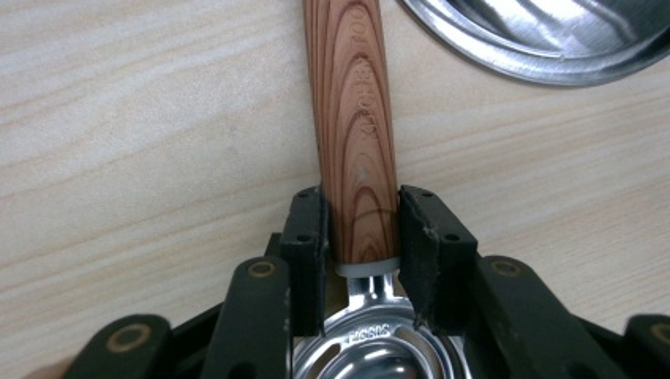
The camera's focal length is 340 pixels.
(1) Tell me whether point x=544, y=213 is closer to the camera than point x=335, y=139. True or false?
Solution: False.
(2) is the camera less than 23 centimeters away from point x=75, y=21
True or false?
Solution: True.
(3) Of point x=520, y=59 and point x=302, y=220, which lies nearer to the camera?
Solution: Point x=302, y=220.
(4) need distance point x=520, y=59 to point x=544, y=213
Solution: 5.6 centimeters.
